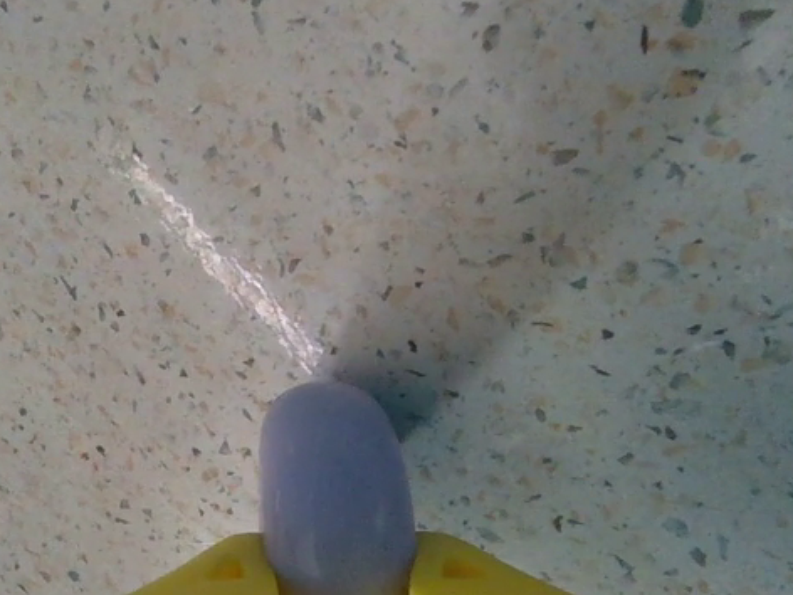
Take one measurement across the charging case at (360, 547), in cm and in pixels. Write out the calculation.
True size ≈ 1.8 cm
Edges: (270, 559), (415, 541)
Apparent size = √((415 - 270)² + (559 - 541)²) = 146 px
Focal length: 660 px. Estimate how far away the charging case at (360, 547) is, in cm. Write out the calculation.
Distance from the camera = focal length · true size / apparent size = 660 · 1.8 / 146 = 8.1 cm
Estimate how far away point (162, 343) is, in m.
0.128
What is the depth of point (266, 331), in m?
0.119
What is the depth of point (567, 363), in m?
0.103
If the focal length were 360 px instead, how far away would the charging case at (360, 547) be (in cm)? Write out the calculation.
Distance from the camera = focal length · true size / apparent size = 360 · 1.8 / 146 = 4.4 cm
